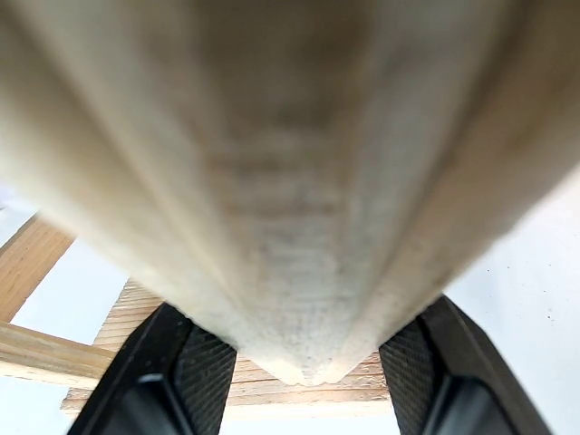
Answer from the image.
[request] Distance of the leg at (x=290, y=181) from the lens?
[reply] 43 millimeters
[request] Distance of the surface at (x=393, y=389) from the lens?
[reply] 75 millimeters
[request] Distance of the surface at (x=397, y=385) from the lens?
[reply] 72 millimeters
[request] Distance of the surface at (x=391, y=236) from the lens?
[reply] 50 millimeters
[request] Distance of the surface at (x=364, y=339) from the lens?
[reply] 70 millimeters
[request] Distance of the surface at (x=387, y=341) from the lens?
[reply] 74 millimeters
